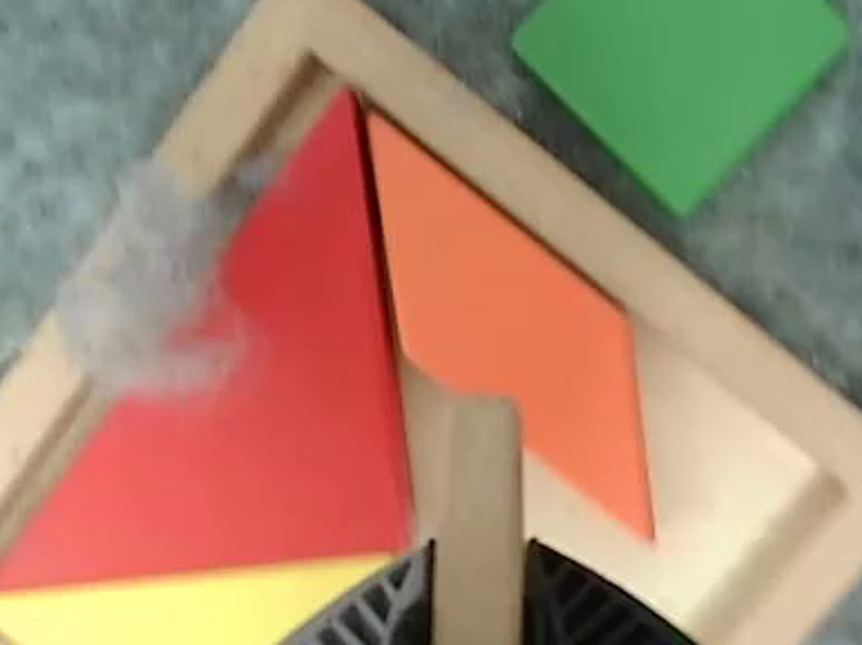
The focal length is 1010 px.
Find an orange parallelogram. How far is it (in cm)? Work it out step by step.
Pixel: (521, 324)
Edges: (457, 391), (562, 260)
Size in pixels = √((562 − 457)² + (391 − 260)²) = 168 px
Physical size ≈ 2.4 cm
Distance from the camera = focal length × physical size ÷ size in pixels = 1010 × 2.4 ÷ 168 = 14.4 cm
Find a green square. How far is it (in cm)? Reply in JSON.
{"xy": [679, 36], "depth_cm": 13.8}
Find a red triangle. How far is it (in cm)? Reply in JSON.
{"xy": [275, 416], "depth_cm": 14.9}
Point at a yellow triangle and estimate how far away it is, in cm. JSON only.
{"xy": [186, 637], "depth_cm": 15.7}
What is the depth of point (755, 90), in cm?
13.9
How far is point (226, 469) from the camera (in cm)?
15.1
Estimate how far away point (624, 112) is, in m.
0.14
